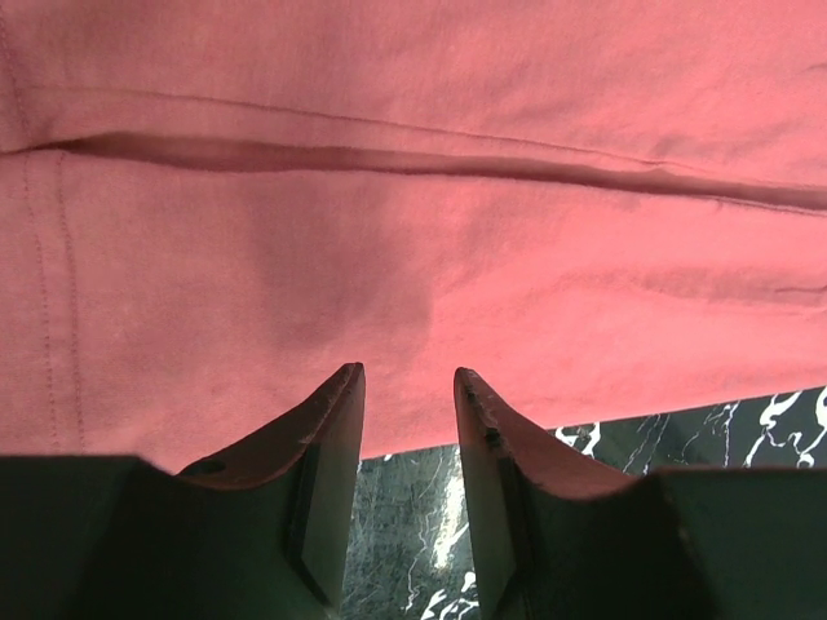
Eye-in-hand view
[INFO] the cloth located at (564, 199) side relative to gripper (left/right): right
[INFO] end effector approach distance the cloth located at (564, 199) (cm): 5.6
